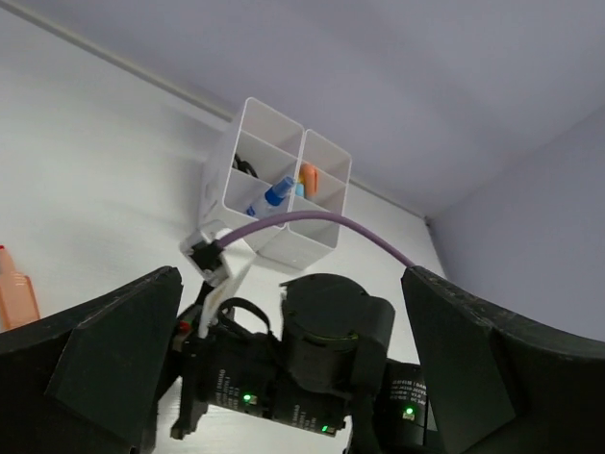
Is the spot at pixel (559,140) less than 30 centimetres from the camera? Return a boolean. False
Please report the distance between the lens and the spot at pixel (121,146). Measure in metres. Approximately 0.484 metres
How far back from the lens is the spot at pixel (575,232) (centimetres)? Approximately 75.7 centimetres
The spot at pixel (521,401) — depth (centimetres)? Approximately 6.8 centimetres
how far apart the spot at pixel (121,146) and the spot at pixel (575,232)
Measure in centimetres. Approximately 84.5 centimetres
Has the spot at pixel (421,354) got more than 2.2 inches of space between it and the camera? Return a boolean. True
